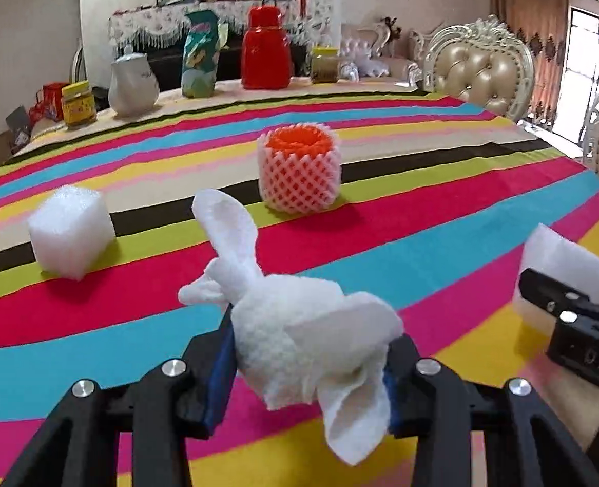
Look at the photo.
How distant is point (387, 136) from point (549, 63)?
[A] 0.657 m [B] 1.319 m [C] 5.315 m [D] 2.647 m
[C]
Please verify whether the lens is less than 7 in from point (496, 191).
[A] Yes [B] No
[B]
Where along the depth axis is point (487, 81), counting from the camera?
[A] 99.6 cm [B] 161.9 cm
[A]
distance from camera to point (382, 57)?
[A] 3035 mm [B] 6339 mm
[A]
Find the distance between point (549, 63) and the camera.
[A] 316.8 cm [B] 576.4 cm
[A]
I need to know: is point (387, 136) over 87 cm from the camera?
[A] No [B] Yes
[A]
